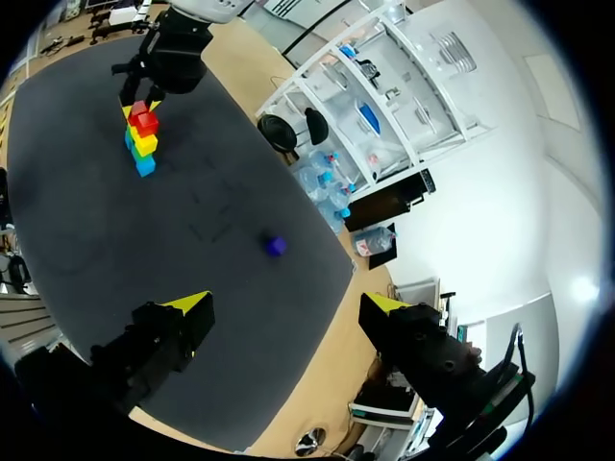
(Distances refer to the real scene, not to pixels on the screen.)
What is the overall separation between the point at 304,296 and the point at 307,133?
3.893 feet

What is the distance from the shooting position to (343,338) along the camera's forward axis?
4.928 feet

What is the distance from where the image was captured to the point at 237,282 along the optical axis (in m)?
0.383

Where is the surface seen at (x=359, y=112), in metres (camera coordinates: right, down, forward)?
(0.457, -0.780, 1.223)

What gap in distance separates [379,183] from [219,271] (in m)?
1.420

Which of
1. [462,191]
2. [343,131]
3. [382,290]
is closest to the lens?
[343,131]

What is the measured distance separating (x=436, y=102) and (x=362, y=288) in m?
1.895

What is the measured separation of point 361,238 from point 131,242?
6.213 ft

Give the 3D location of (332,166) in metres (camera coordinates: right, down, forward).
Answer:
(0.273, -0.420, 1.438)

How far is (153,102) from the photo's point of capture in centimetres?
22.3

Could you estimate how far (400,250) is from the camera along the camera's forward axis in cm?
221.6

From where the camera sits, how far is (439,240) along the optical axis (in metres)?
1.876

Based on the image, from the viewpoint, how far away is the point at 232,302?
0.361 metres

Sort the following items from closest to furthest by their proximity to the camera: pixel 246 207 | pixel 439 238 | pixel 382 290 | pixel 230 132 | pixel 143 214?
pixel 143 214 < pixel 246 207 < pixel 230 132 < pixel 439 238 < pixel 382 290

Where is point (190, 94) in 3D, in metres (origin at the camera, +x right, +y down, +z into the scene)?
(-0.285, -0.354, 0.420)

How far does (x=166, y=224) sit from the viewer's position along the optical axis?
1.050 feet

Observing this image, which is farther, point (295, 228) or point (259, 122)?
point (259, 122)

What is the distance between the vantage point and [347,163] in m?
1.531

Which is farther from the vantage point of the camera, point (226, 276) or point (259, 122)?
point (259, 122)

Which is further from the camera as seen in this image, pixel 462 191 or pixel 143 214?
pixel 462 191

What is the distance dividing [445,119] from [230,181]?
1828 millimetres

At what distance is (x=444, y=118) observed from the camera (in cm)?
122.0

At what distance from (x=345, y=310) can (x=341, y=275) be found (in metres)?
1.199
